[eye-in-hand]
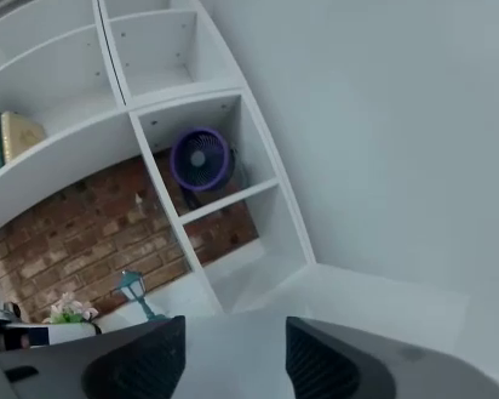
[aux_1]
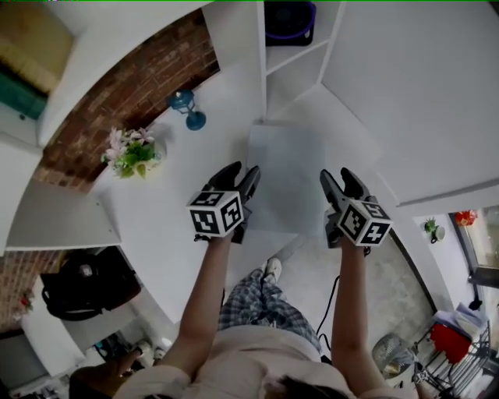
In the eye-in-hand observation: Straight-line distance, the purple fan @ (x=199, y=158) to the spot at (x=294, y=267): 39 cm.
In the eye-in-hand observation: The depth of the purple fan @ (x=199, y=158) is 43 cm.
